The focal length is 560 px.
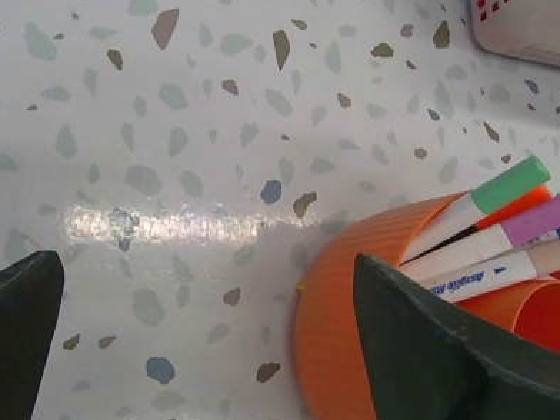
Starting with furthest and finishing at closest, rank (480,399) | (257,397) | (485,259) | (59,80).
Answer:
(257,397) > (59,80) > (485,259) > (480,399)

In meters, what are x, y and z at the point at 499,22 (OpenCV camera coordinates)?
(0.149, -0.128, 0.381)

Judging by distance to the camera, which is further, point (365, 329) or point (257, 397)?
point (257, 397)

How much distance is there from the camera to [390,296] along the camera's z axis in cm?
11.6

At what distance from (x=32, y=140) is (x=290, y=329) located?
0.562 ft

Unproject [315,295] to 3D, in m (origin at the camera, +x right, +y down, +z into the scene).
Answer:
(0.017, 0.043, 0.293)

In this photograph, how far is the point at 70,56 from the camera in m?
0.280

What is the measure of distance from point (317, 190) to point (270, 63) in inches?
3.25

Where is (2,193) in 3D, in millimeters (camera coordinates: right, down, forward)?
(-133, -8, 257)

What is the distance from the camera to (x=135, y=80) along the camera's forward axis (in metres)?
0.294

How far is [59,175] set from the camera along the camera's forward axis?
10.64 inches

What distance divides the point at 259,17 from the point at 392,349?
26.7 cm

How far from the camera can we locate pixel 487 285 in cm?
25.0

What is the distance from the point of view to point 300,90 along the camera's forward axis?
343 millimetres

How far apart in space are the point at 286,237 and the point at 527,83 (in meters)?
0.250

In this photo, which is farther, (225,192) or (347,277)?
(225,192)

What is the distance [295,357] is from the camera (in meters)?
0.317

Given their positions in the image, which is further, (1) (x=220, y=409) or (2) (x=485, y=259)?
(1) (x=220, y=409)

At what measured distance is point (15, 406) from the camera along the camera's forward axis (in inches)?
4.50

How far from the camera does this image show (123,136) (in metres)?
0.288

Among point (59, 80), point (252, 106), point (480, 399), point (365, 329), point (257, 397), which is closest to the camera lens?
point (480, 399)

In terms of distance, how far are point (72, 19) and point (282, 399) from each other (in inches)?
9.21

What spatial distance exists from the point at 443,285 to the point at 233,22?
19.1 centimetres
